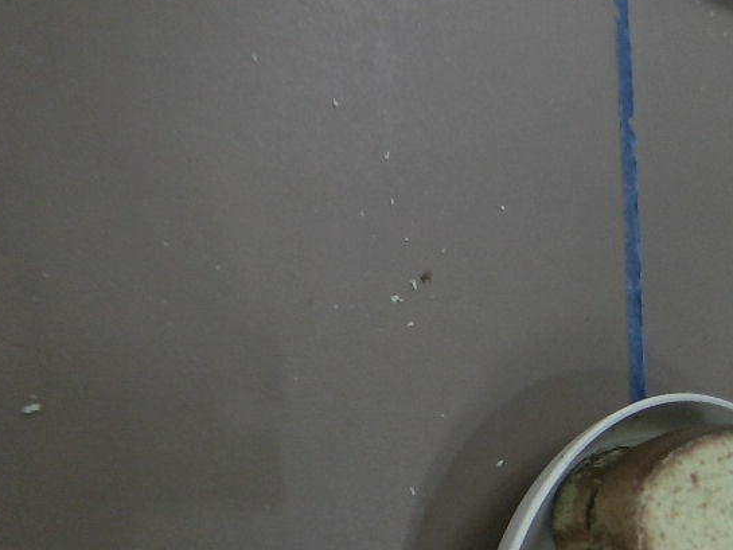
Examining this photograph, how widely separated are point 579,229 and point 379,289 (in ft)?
0.341

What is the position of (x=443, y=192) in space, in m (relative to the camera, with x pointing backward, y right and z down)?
(-0.253, 0.031, -0.033)

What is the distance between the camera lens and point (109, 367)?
0.622 feet

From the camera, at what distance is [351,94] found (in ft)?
0.793

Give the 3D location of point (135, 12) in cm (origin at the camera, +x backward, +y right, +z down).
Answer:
(-21.1, -7.9, -8.9)

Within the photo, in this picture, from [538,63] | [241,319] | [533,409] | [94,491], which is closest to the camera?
[94,491]

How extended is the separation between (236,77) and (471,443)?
16.1 centimetres

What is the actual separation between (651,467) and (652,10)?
238mm

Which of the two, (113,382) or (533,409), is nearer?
(113,382)

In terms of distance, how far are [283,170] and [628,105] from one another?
0.183 metres

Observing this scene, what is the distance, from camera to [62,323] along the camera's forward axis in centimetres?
18.6

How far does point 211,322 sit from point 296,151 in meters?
0.070

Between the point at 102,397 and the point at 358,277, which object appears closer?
the point at 102,397

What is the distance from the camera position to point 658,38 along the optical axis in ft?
1.065

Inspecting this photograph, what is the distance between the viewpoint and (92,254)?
0.632 feet

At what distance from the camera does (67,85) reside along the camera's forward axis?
0.197m

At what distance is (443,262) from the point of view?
0.248 meters

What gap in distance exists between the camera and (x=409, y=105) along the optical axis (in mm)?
253

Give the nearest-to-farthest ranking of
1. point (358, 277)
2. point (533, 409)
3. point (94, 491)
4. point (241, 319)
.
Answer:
point (94, 491) < point (241, 319) < point (358, 277) < point (533, 409)

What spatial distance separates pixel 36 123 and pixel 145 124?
0.033 metres

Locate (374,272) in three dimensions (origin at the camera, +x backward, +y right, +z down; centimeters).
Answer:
(-23.4, 0.3, -0.1)

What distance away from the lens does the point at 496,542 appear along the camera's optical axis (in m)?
0.237

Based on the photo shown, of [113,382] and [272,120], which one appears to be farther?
[272,120]
